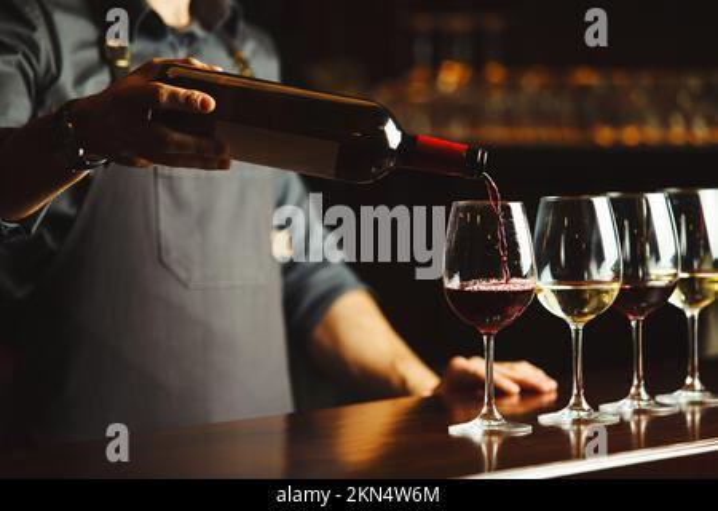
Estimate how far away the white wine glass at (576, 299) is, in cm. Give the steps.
Endpoints: (576, 195), (576, 426)
Physical size ≈ 21.1 cm
Apparent size = 426 − 195 = 231 px
Focal length ≈ 1700 px
Depth = focal length × physical size / apparent size = 1700 × 21.1 / 231 = 155.3 cm
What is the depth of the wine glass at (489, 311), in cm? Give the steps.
Endpoints: (487, 200), (487, 432)
Physical size ≈ 20.7 cm
Apparent size = 432 − 200 = 232 px
Depth = focal length × physical size / apparent size = 1700 × 20.7 / 232 = 151.7 cm
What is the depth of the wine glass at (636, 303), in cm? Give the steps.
Endpoints: (641, 192), (637, 414)
Physical size ≈ 21.3 cm
Apparent size = √((641 − 637)² + (414 − 192)²) = 222 px
Depth = focal length × physical size / apparent size = 1700 × 21.3 / 222 = 163.1 cm
